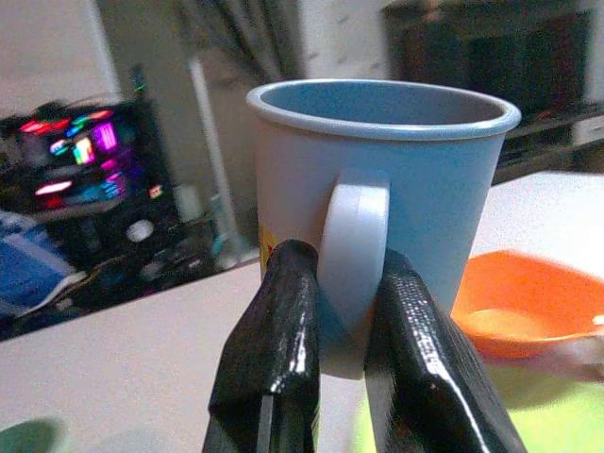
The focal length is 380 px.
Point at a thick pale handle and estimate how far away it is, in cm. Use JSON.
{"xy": [355, 230], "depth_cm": 7.5}
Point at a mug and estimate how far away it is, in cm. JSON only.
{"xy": [372, 165], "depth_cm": 9.0}
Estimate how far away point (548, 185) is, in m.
0.879
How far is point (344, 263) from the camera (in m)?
0.074
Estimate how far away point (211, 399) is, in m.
0.060
